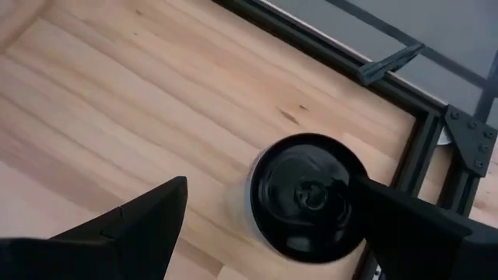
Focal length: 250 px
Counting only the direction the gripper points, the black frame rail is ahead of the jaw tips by 0.167m.
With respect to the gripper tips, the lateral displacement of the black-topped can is 0.008m right.
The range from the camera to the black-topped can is 0.106m.
